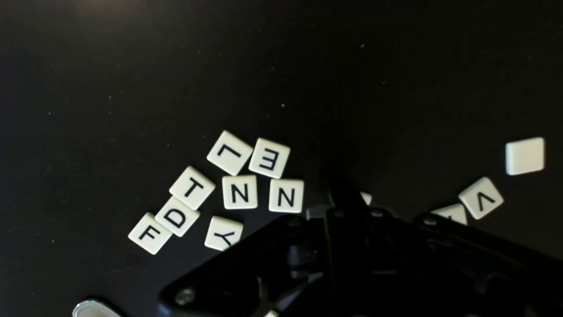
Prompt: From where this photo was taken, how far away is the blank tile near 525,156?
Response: The camera is 177 mm from the blank tile near 525,156.

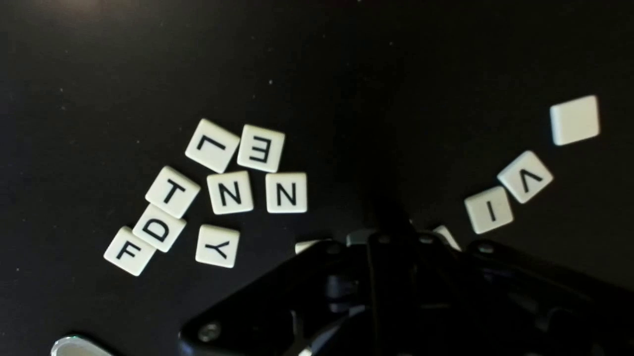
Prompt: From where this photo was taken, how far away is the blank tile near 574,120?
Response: The camera is 162 mm from the blank tile near 574,120.

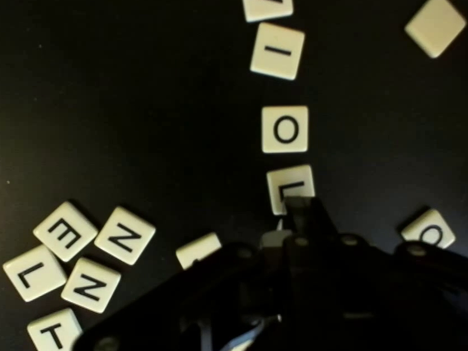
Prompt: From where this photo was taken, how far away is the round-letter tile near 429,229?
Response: The camera is 181 mm from the round-letter tile near 429,229.

